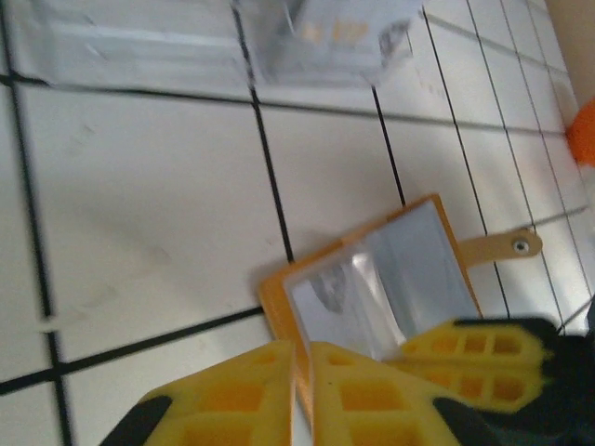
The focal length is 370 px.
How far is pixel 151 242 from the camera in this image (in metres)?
0.141

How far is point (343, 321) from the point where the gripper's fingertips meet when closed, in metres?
0.090

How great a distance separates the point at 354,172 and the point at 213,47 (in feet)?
0.334

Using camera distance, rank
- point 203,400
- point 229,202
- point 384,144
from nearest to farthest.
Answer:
point 203,400 → point 229,202 → point 384,144

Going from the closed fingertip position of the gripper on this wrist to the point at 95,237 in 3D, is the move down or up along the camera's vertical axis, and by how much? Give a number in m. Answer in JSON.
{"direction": "up", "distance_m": 0.030}

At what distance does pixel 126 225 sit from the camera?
13.7 centimetres

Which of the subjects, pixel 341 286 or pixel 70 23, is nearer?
pixel 70 23

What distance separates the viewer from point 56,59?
0.134 meters

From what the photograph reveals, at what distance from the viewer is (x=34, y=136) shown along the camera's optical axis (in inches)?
4.95

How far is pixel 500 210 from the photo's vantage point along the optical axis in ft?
1.064

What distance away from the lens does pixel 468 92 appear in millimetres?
337

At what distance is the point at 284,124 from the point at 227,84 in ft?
0.116

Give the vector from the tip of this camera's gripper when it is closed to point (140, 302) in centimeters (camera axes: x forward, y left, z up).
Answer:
(4.1, 5.8, 0.6)

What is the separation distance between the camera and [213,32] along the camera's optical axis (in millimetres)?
176

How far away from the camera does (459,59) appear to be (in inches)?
13.43

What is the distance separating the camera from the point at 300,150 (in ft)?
0.648

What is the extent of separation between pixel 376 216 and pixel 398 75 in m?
0.120

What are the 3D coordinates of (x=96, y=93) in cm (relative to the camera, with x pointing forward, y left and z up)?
(14.1, 7.7, 5.1)

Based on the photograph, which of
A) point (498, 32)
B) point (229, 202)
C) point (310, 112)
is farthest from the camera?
point (498, 32)

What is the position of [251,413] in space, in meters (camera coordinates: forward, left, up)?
(0.060, 0.007, -0.031)

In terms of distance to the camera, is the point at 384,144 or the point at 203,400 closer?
the point at 203,400

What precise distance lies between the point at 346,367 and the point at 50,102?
0.135 meters

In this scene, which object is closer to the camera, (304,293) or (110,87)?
(110,87)

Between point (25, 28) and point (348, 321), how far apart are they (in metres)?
0.177

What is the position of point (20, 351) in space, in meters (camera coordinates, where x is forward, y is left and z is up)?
(0.111, 0.084, -0.039)

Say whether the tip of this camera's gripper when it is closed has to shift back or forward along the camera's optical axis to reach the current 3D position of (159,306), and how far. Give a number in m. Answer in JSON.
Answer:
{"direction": "forward", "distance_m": 0.044}

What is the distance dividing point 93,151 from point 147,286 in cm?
5.4
